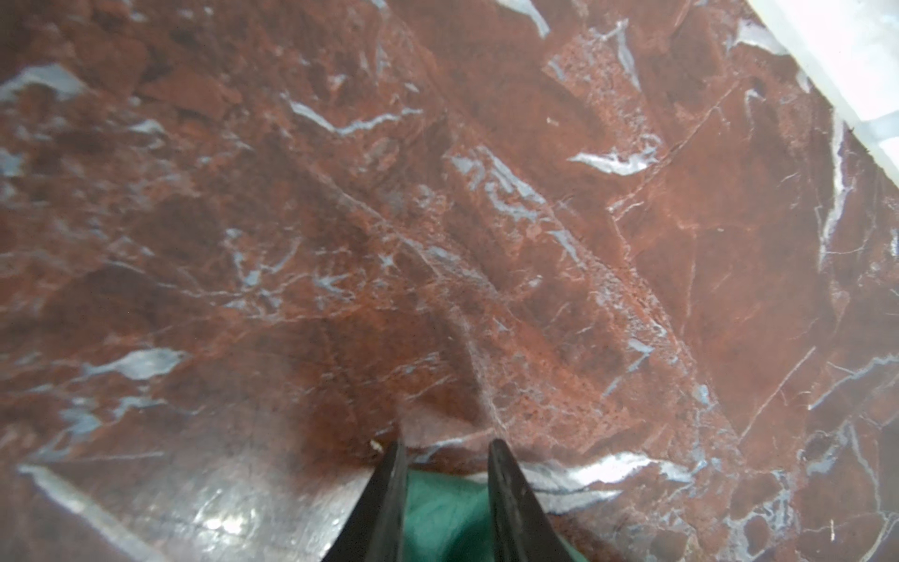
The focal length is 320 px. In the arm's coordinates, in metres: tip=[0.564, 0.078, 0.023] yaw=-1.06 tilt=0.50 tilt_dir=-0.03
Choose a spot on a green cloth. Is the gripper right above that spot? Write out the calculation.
Green cloth: at (447, 502)
Where the gripper would land: (438, 447)
Offset right in the picture ≈ 0.003 m
Offset up in the picture ≈ -0.015 m
Picture right, in the arm's axes = (cos(yaw), sin(yaw)) = (cos(-1.06), sin(-1.06)) = (0.489, -0.872)
Picture up, in the arm's axes = (-sin(yaw), cos(yaw)) = (0.872, 0.489)
Move = offset right × picture right + offset up × picture up = 0.003 × (0.489, -0.872) + (-0.015) × (0.872, 0.489) = (-0.012, -0.010) m
New position = tip + move = (0.564, 0.078) + (-0.012, -0.010) = (0.552, 0.068) m
Length of the move = √((-0.012)² + (-0.010)²) = 0.016 m
Lined up (within 0.02 m)? 0.016 < 0.02, so yes
